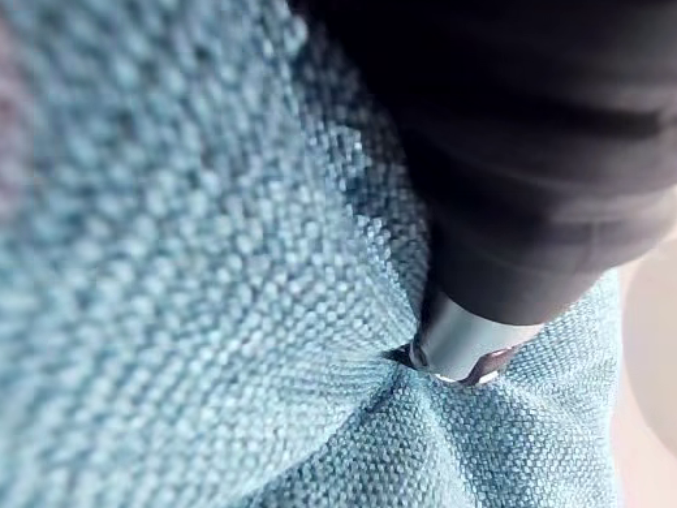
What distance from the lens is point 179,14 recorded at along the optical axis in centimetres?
5.1

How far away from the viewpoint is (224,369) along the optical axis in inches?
2.59

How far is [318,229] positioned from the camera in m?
0.063

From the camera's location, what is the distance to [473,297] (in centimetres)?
7.5

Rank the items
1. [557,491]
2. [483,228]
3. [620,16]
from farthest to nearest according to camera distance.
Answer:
[557,491] > [483,228] > [620,16]

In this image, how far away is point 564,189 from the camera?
0.190ft

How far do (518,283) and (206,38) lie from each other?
6.3 centimetres

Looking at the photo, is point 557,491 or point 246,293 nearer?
point 246,293

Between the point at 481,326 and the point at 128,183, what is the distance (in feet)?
0.212

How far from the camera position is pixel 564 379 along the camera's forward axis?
0.102m

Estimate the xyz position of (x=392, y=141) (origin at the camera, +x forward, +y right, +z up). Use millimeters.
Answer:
(70, 10, 20)

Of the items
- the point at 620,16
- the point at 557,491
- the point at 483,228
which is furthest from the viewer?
the point at 557,491

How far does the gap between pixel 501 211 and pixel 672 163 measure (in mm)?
26

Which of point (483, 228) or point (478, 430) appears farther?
point (478, 430)

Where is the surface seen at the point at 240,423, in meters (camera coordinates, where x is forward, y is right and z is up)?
(0.071, -0.017, -0.030)

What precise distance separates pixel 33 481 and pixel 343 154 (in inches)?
2.47

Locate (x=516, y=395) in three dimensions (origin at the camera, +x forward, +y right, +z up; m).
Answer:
(0.097, 0.045, -0.036)

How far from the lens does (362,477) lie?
0.078 meters

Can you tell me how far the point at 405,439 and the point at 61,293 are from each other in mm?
65

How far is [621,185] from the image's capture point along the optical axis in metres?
0.056

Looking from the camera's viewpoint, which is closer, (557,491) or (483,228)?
(483,228)

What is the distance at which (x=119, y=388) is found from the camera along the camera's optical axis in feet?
0.194
